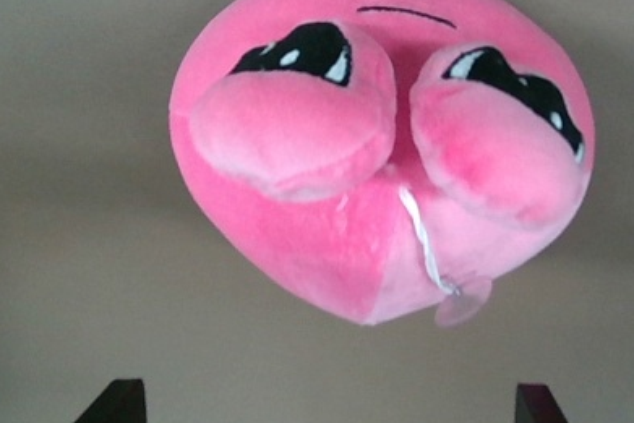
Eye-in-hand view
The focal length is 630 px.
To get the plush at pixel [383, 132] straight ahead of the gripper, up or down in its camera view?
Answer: up
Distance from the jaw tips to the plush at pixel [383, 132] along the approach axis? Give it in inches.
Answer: 0.4 in
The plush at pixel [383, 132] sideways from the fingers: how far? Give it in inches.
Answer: 0.5 in right
